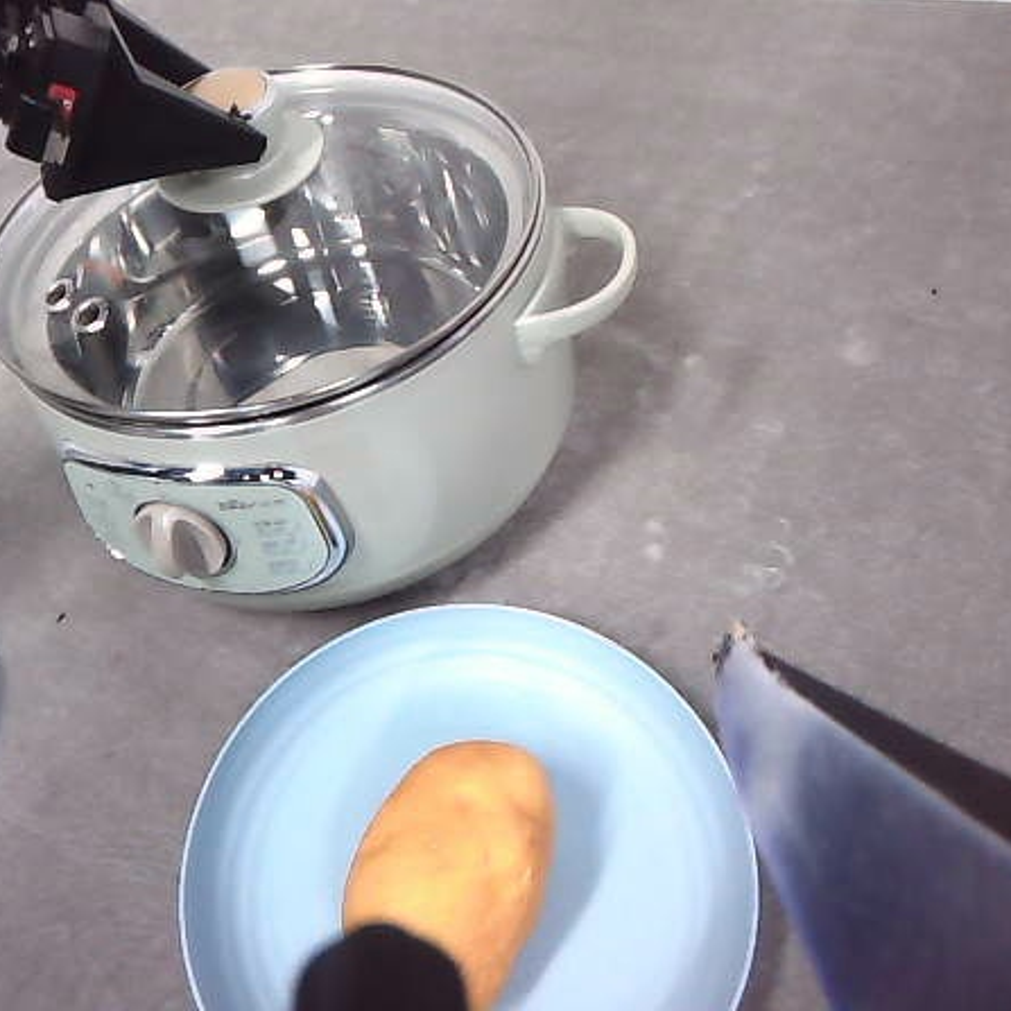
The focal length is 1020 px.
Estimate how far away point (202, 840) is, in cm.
38.5
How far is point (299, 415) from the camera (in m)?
0.357
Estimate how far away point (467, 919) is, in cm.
31.4
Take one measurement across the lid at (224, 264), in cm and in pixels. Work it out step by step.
True size ~ 23.0 cm
Endpoints: (15, 369), (509, 122)
Size in the image = sqrt((509 - 15)**2 + (369 - 122)**2) = 552 px
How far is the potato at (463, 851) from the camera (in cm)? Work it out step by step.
True size ~ 6.9 cm
Endpoints: (421, 936), (516, 746)
Size in the image = sqrt((516 - 421)**2 + (936 - 746)**2) = 212 px
Distance = focal length * true size / size in the image = 1020 * 6.9 / 212 = 33.2 cm
